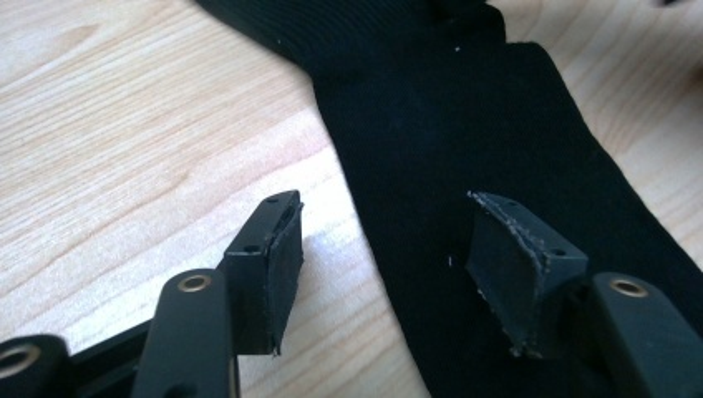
**Need to know the nearer one: the point at (435, 35) or the point at (425, 292).**
The point at (425, 292)

**Between the point at (231, 116) and the point at (625, 30), how far is it? A rough figure will do.**
178 mm

**Find the depth of the point at (625, 30). A rough figure will do.**
163 mm

